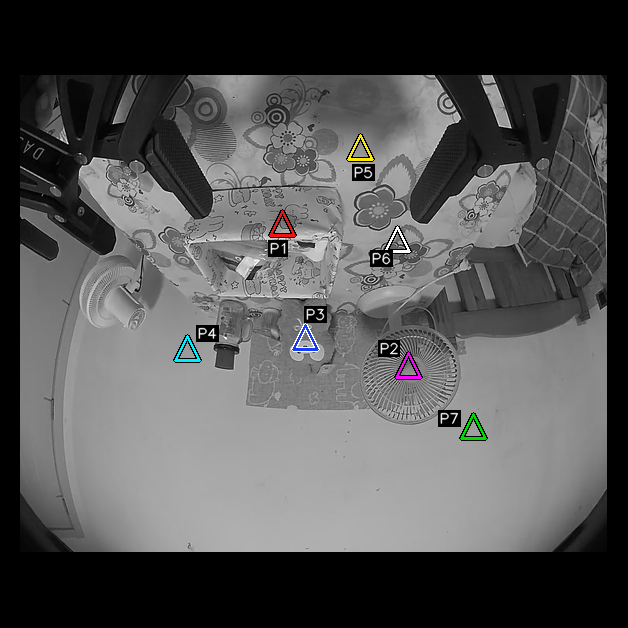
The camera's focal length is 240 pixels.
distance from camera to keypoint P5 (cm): 23.0
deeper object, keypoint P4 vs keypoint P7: keypoint P4
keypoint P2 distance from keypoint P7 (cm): 41.4
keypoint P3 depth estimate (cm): 59.6
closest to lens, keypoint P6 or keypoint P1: keypoint P1
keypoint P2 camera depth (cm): 43.4
